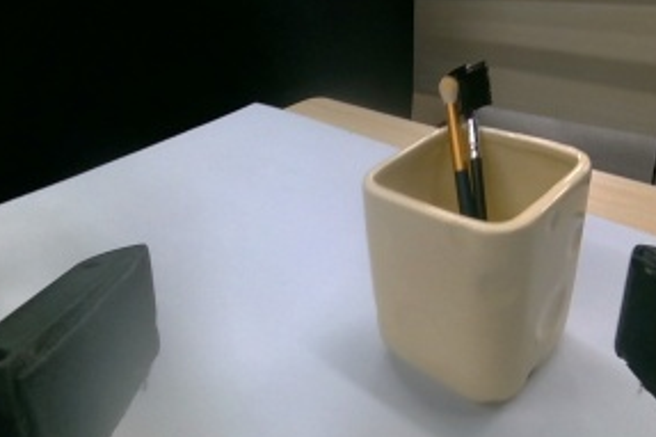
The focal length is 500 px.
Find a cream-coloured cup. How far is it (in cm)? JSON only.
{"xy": [472, 277], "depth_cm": 19.8}
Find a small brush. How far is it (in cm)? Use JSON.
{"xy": [449, 88], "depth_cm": 25.4}
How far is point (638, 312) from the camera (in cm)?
8.7
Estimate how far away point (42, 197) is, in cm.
51.4
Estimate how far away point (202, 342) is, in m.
0.310
